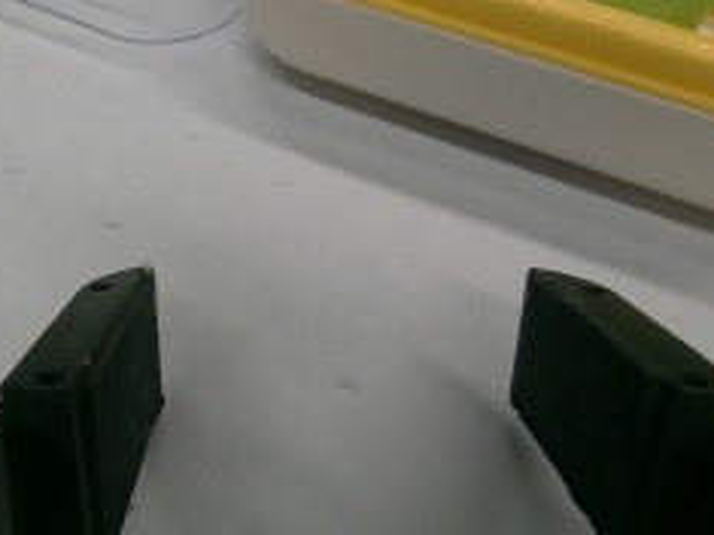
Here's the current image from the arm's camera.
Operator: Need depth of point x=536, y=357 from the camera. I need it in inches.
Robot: 3.7 inches
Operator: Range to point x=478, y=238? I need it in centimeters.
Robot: 13.3 centimeters
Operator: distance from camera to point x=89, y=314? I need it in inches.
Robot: 3.0 inches
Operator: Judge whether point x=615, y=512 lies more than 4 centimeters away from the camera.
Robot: yep
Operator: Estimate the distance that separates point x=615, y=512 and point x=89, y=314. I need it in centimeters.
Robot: 6.5 centimeters
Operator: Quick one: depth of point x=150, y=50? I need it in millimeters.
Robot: 152 millimeters
